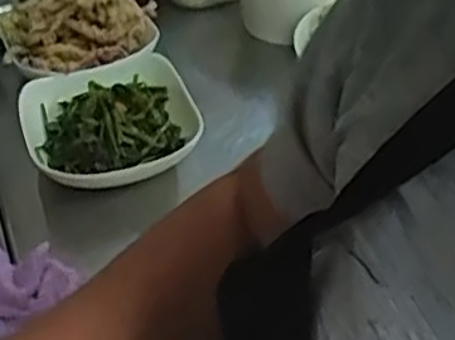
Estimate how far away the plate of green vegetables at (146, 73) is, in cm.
70.8
